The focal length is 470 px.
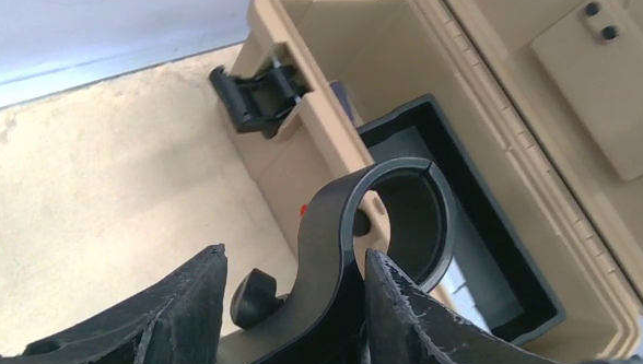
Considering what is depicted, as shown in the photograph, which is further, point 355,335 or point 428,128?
point 428,128

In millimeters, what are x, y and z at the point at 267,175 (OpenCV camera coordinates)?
(-56, -7, 483)

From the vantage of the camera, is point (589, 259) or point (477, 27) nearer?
point (589, 259)

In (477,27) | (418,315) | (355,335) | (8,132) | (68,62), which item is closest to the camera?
(418,315)

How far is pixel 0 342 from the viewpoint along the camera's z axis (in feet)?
1.105

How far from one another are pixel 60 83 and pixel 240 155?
0.616 feet

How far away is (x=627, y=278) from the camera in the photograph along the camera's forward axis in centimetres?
46.8

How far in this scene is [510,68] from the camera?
51.7 cm

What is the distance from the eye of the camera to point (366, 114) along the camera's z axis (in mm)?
626

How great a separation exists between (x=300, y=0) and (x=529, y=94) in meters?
0.268

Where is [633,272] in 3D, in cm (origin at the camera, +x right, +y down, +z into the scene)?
(31.3, 9.1, 46.7)

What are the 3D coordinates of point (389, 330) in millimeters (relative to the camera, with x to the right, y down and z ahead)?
(13, 29, 92)

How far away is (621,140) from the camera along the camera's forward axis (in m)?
0.460

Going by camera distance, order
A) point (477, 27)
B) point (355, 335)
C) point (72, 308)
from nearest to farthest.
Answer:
point (355, 335) → point (72, 308) → point (477, 27)

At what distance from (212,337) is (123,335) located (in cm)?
4.9

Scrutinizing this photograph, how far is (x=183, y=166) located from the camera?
1.567ft

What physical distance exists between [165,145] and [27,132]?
0.121m

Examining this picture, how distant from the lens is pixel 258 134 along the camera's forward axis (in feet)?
1.537

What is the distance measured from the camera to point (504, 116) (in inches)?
19.82

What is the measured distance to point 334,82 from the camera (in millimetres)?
629

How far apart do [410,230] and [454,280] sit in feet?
0.778

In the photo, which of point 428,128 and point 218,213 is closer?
point 218,213

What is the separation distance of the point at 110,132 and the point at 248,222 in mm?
161
